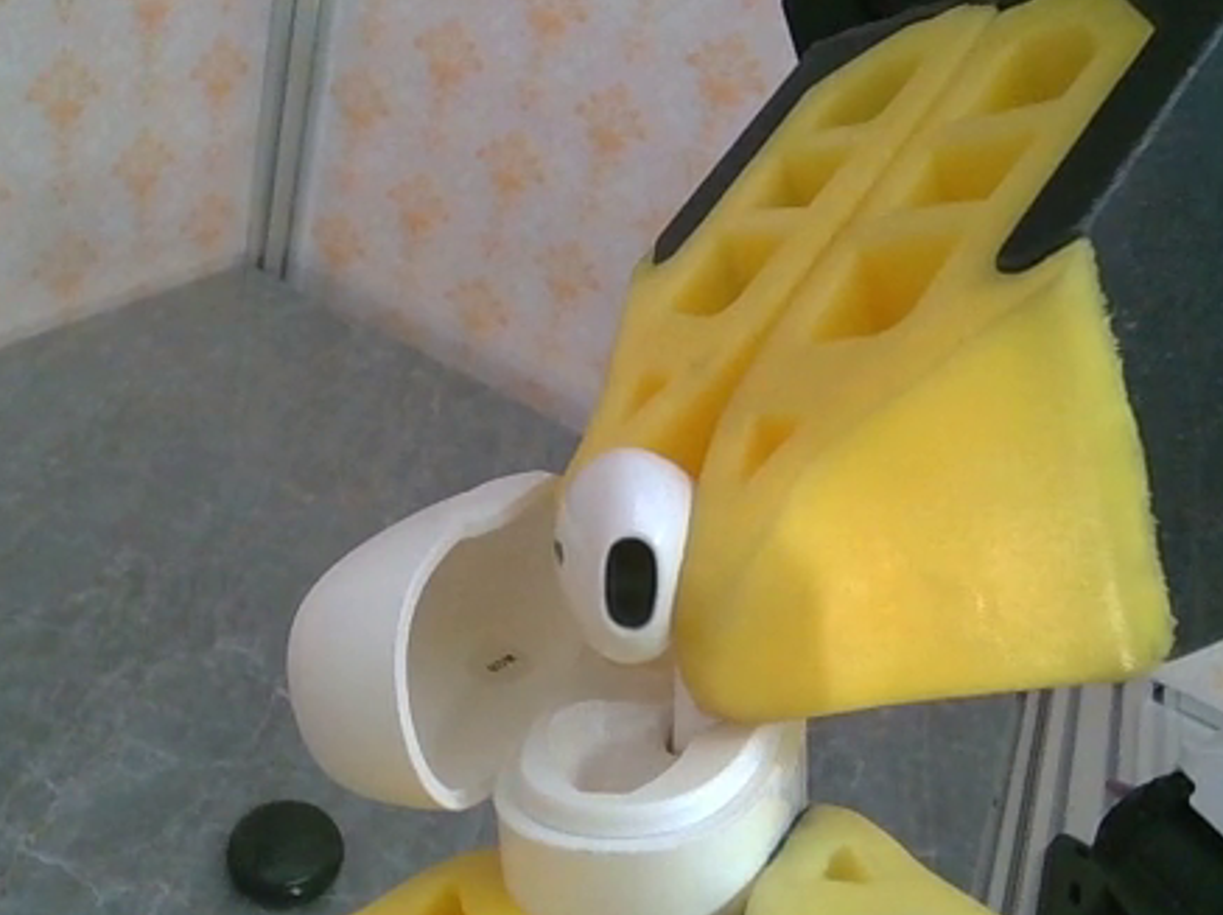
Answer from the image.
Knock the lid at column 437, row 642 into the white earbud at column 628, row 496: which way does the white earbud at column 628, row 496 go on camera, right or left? Right.
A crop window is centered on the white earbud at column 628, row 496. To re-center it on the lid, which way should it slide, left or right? Left.
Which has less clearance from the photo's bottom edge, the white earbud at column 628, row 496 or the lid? The lid.
